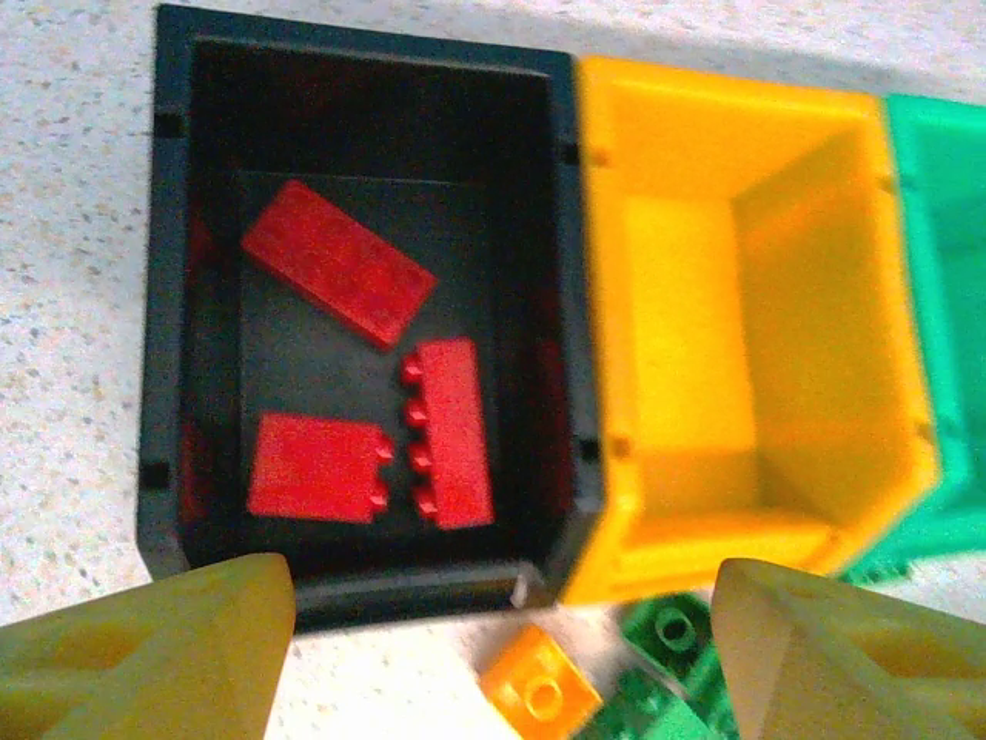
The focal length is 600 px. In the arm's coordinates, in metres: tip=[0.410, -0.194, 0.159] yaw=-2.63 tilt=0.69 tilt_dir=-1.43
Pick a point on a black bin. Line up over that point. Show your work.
Black bin: at (439, 142)
Where the gripper would land: (395, 517)
Gap right in the picture ≈ 0.007 m
Gap up in the picture ≈ 0.136 m
Picture right, in the arm's axes = (cos(yaw), sin(yaw)) = (cos(-2.63), sin(-2.63)) = (-0.872, -0.490)
Picture up, in the arm's axes = (-sin(yaw), cos(yaw)) = (0.490, -0.872)
Move = gap right · picture right + gap up · picture up = 0.007 · (-0.872, -0.490) + 0.136 · (0.490, -0.872) = (0.061, -0.122) m
Target = tip + move = (0.410, -0.194) + (0.061, -0.122) = (0.471, -0.316) m
Length of the move = √(0.061² + (-0.122)²) = 0.136 m
Already lined up (within 0.02 m)? 0.136 ≥ 0.02, so no
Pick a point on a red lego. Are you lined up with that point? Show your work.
Red lego: at (333, 261)
Where the gripper would land: (395, 517)
Gap right in the picture ≈ -0.028 m
Gap up in the picture ≈ 0.091 m
Picture right, in the arm's axes = (cos(yaw), sin(yaw)) = (cos(-2.63), sin(-2.63)) = (-0.872, -0.490)
Picture up, in the arm's axes = (-sin(yaw), cos(yaw)) = (0.490, -0.872)
Move = gap right · picture right + gap up · picture up = -0.028 · (-0.872, -0.490) + 0.091 · (0.490, -0.872) = (0.069, -0.066) m
Target = tip + move = (0.410, -0.194) + (0.069, -0.066) = (0.479, -0.260) m
Length of the move = √(0.069² + (-0.066)²) = 0.095 m
Lined up (within 0.02 m)? 0.095 ≥ 0.02, so no
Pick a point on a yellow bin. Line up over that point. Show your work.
Yellow bin: at (768, 435)
Where the gripper would land: (395, 517)
Gap right in the picture ≈ 0.161 m
Gap up in the picture ≈ 0.033 m
Picture right, in the arm's axes = (cos(yaw), sin(yaw)) = (cos(-2.63), sin(-2.63)) = (-0.872, -0.490)
Picture up, in the arm's axes = (-sin(yaw), cos(yaw)) = (0.490, -0.872)
Move = gap right · picture right + gap up · picture up = 0.161 · (-0.872, -0.490) + 0.033 · (0.490, -0.872) = (-0.124, -0.108) m
Target = tip + move = (0.410, -0.194) + (-0.124, -0.108) = (0.286, -0.302) m
Length of the move = √((-0.124)² + (-0.108)²) = 0.164 m
Already lined up (within 0.02 m)? 0.164 ≥ 0.02, so no
